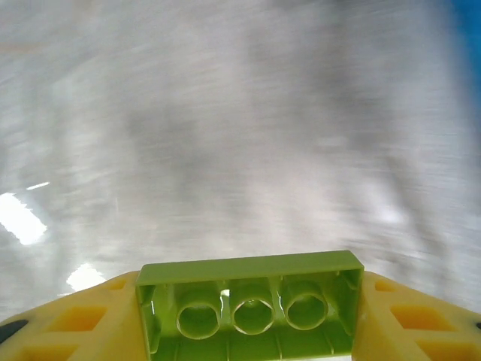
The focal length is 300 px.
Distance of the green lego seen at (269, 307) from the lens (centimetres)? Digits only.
7.8
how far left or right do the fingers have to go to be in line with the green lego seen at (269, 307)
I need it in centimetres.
right 0.6
